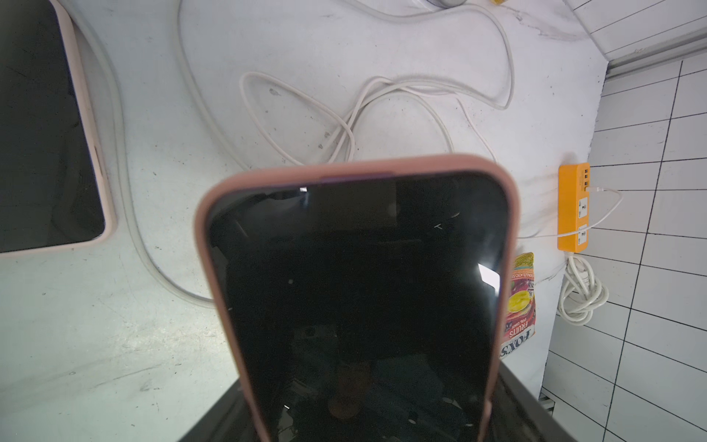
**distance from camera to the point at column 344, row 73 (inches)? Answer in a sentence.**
The z-distance from the camera to the point at column 344, row 73 is 10.0 in.

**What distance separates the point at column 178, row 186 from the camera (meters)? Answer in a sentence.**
Relative to the camera, the point at column 178, row 186 sits at a depth of 0.197 m.

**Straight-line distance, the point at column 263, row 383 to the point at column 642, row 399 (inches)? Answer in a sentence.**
The real-world distance between the point at column 263, row 383 and the point at column 642, row 399 is approximately 26.9 in.

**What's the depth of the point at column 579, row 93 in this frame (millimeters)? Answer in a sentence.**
The distance from the camera to the point at column 579, row 93 is 476 mm.

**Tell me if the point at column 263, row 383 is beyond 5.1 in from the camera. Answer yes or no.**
no

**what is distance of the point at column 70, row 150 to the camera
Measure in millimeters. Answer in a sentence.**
The estimated depth of the point at column 70, row 150 from the camera is 161 mm.

